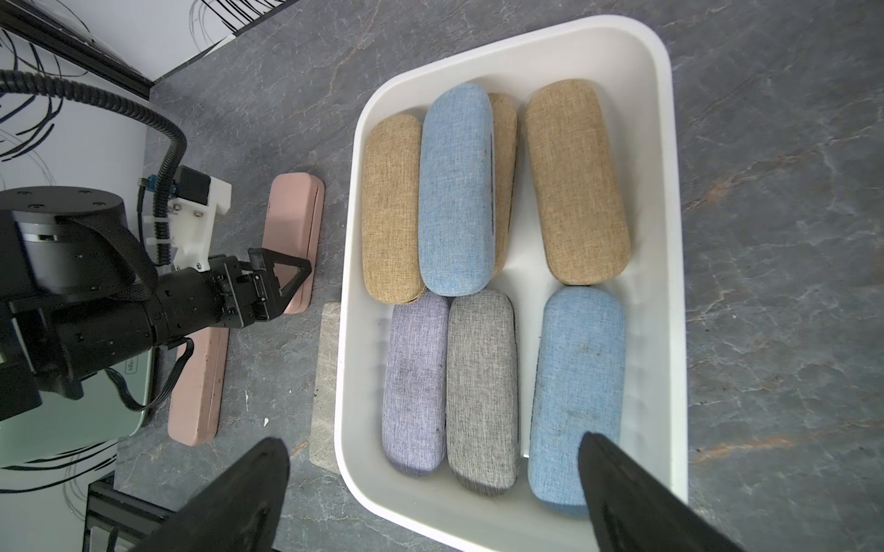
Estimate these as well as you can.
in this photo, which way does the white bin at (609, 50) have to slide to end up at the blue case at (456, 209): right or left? left
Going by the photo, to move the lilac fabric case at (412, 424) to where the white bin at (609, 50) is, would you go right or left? right
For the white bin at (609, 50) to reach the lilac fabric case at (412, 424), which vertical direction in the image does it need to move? down
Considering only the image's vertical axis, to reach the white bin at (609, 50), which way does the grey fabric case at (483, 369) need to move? up
